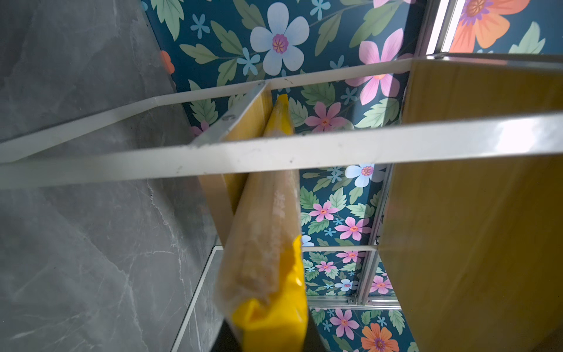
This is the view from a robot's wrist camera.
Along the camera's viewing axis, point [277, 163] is 0.073 m out.
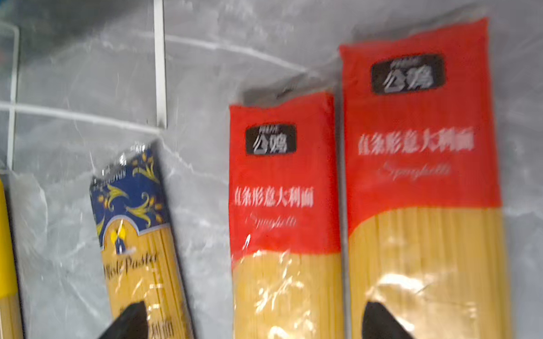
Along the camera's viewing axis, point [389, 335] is 0.079 m out.
